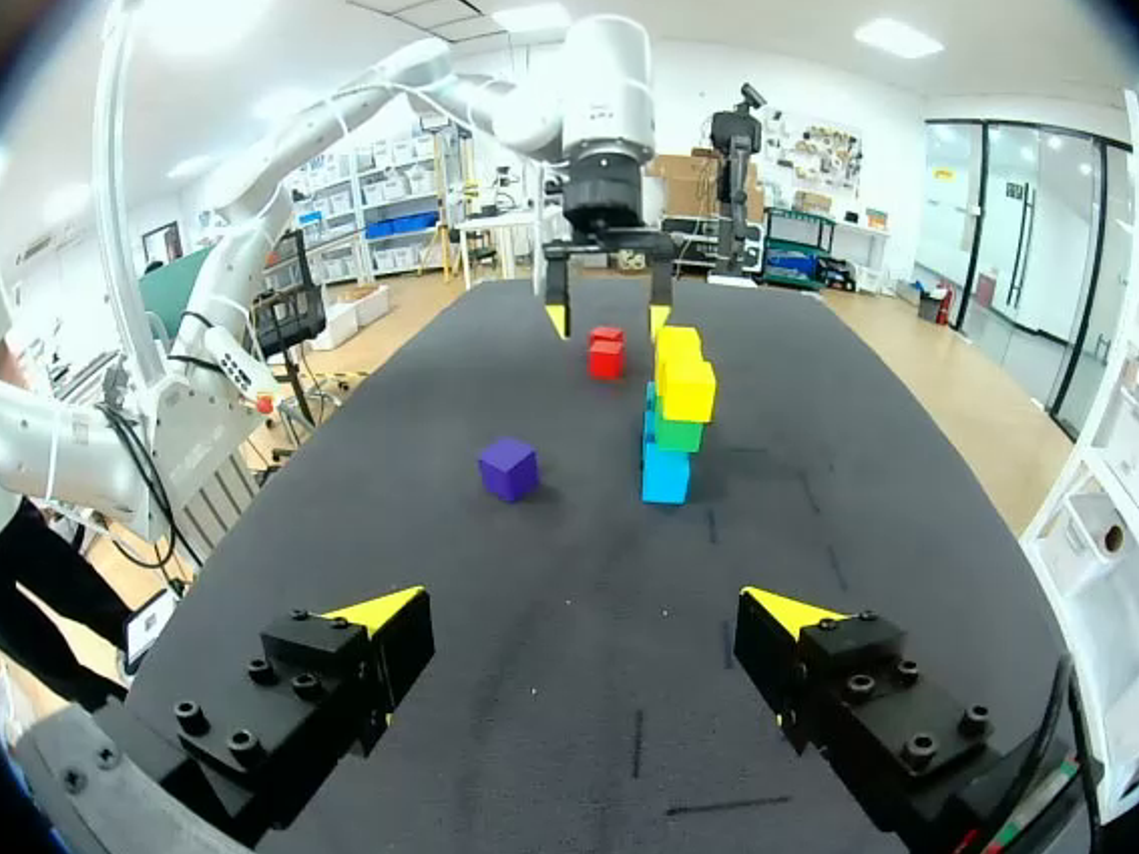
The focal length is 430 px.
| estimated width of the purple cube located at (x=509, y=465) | 0.043 metres |
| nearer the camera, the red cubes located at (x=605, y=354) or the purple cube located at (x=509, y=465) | the purple cube |
